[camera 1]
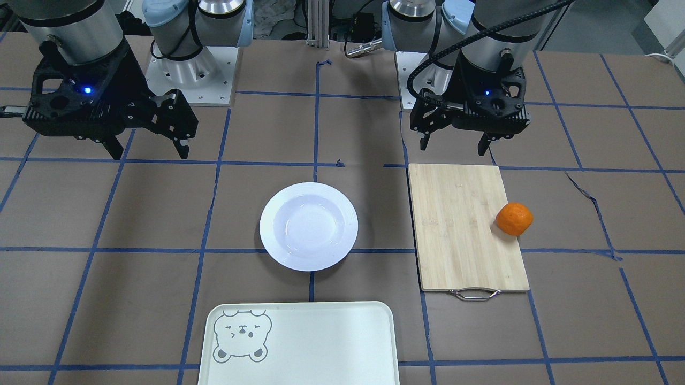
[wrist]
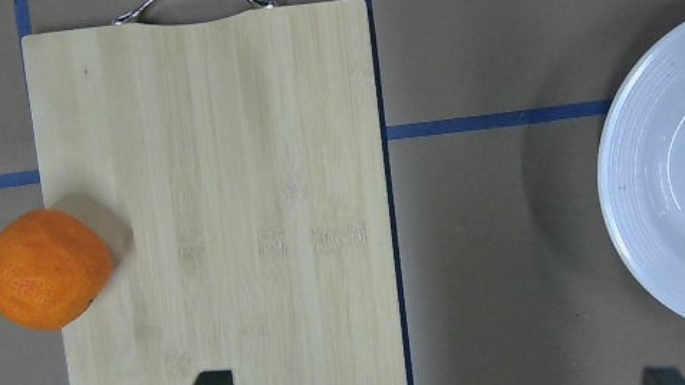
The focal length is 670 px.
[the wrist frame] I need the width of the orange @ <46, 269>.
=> I'd estimate 7.1 centimetres.
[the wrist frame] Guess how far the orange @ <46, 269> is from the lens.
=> About 41.6 centimetres.
